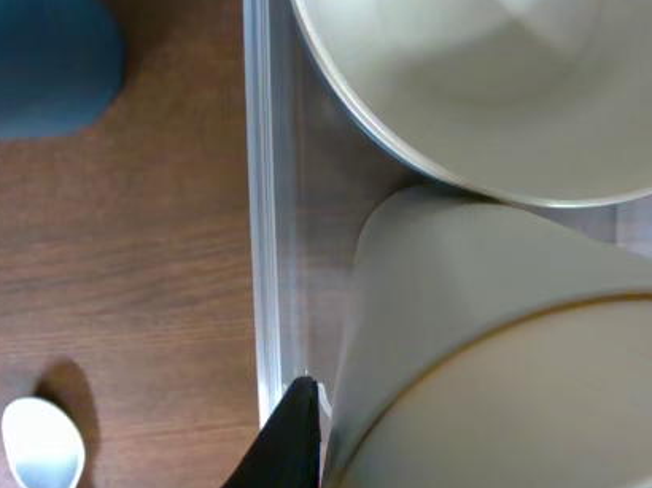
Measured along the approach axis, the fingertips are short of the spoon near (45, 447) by 3.7 in.
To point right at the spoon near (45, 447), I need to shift 5.5 in left and 4.9 in down.
